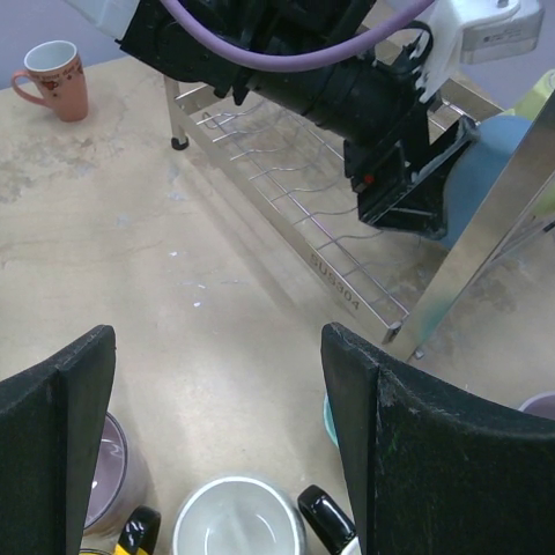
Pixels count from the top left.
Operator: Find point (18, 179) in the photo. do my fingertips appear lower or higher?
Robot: lower
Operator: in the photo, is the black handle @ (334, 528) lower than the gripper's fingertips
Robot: yes
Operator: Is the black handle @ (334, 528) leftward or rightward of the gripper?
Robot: right
